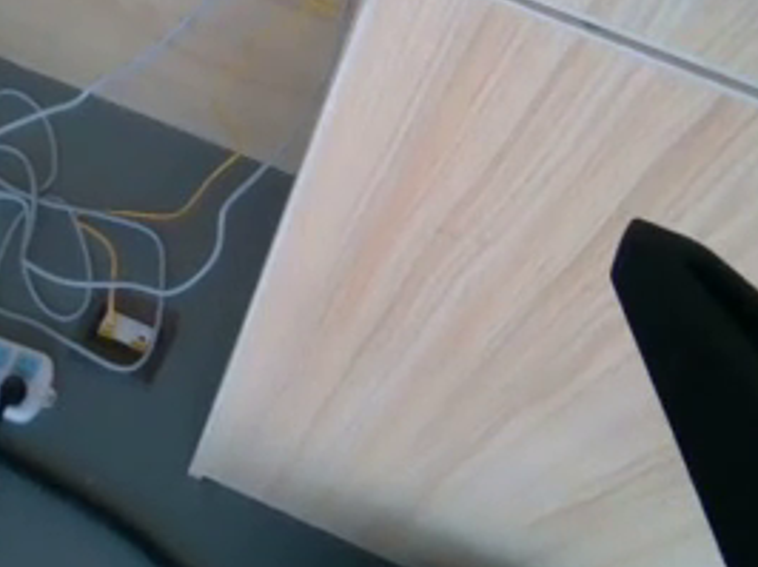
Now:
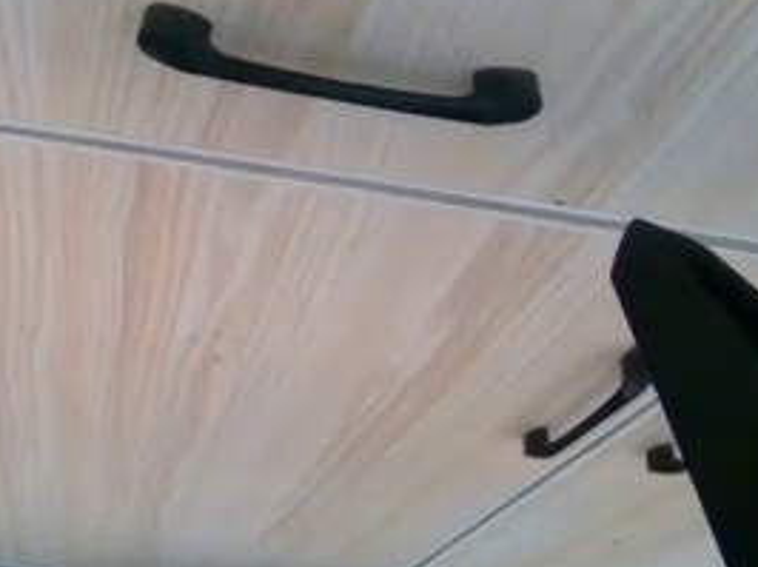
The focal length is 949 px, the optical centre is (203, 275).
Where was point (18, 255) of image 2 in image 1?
[536, 164]
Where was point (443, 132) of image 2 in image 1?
out of view
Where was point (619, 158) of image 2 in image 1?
out of view
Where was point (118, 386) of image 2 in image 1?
[523, 319]
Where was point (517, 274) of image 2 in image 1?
out of view
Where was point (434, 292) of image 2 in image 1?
out of view
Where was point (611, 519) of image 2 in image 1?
out of view
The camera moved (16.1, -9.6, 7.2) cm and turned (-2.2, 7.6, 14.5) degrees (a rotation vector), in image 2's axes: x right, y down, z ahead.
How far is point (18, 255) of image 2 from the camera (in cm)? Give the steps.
Match in image 1: (536, 164)
Lens distortion: small
Without the rotation = (536, 164) rotated by (2.2, -7.6, -14.5) degrees = (362, 69)
Shift in x = 362 − 18 = 344 px
Pixels from centre = 362 − 203 = 159 px
Depth = (focal length × move right − pixels from centre × move ahead) / shift = (949 × 16.1 − 159 × 7.2) / 344 = (15278.9 − 1144.8) / 344 = 14134.1 / 344 = 41.1 cm
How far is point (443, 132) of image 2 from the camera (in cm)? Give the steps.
Match in image 1: out of view, so can't triangulate
Depth ≈ 32.1 cm
